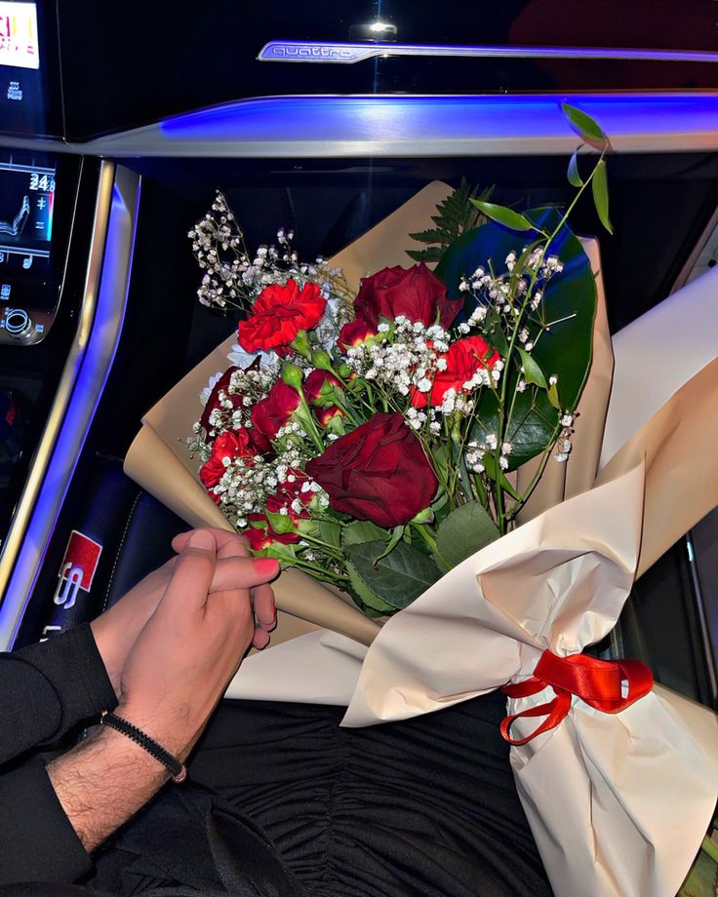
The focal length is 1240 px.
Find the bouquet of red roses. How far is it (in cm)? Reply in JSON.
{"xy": [396, 392], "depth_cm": 75.9}
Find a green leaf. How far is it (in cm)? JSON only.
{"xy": [551, 344], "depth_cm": 78.6}
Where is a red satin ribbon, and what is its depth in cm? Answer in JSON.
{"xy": [578, 683], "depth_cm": 75.1}
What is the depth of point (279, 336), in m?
0.755
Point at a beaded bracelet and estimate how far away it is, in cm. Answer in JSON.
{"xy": [146, 745], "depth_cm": 76.8}
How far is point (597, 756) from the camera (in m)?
0.756
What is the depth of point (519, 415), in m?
0.791
